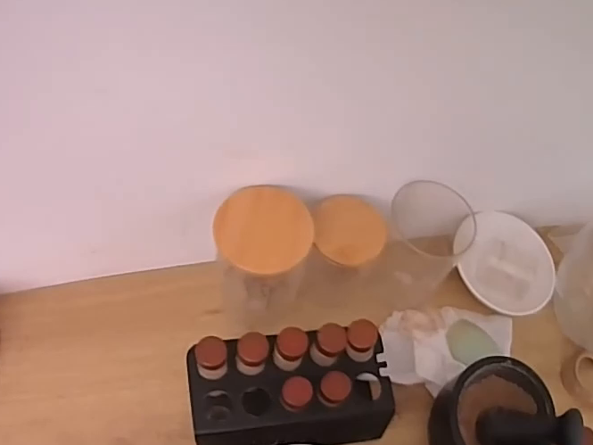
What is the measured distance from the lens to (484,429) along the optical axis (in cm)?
55.2

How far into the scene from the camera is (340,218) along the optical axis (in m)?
0.588

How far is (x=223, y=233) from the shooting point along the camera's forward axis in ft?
1.759

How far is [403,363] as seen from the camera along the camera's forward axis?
654mm

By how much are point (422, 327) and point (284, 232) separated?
0.242m

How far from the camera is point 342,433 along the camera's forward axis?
55.7cm

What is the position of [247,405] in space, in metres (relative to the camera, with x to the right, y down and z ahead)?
(-0.047, 0.181, 0.523)

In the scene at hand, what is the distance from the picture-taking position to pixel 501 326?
0.690 meters

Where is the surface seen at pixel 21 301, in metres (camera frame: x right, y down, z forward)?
(-0.355, 0.092, 0.643)

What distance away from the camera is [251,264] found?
1.716ft

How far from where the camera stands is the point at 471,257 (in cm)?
72.4

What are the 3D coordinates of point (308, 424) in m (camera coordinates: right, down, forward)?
(0.014, 0.207, 0.539)

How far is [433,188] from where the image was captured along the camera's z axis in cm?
61.3
